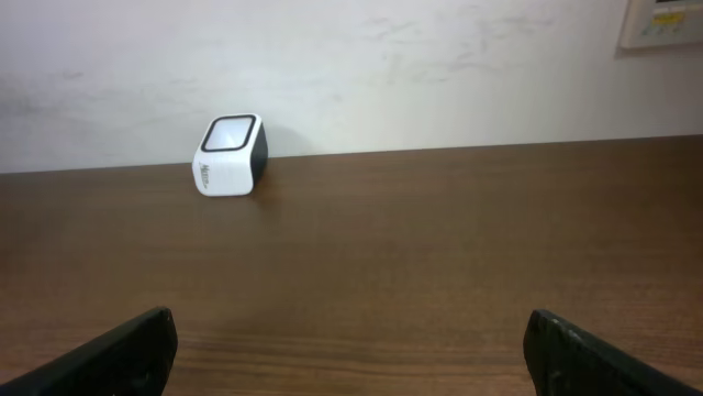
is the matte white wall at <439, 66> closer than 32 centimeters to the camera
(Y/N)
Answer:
N
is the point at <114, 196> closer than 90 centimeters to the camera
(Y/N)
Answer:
Y
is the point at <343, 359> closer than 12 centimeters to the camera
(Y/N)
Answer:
N
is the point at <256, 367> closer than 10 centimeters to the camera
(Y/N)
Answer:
N
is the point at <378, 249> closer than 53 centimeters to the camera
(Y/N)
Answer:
Y
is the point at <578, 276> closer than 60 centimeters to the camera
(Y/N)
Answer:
Y
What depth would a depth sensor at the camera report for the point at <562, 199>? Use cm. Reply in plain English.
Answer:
Somewhere near 43.8 centimeters.
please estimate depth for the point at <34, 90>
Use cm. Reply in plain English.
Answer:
I'd estimate 63.4 centimeters.
